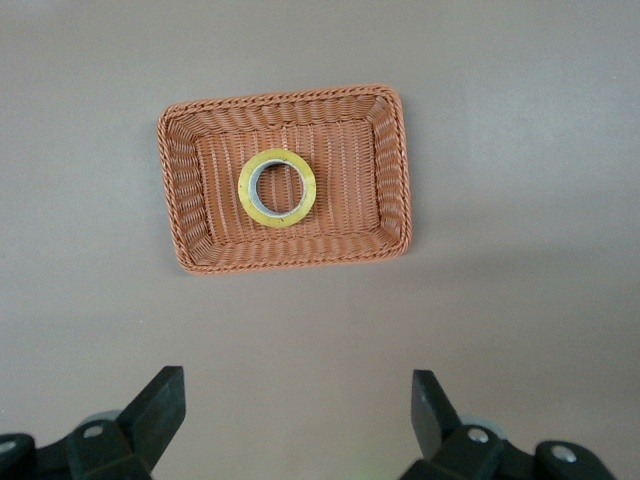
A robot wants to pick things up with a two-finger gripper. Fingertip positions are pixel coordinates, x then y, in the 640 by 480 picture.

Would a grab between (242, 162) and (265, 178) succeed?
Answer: Yes

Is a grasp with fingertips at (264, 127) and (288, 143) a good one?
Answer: No

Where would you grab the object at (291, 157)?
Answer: [[279, 142], [279, 171]]

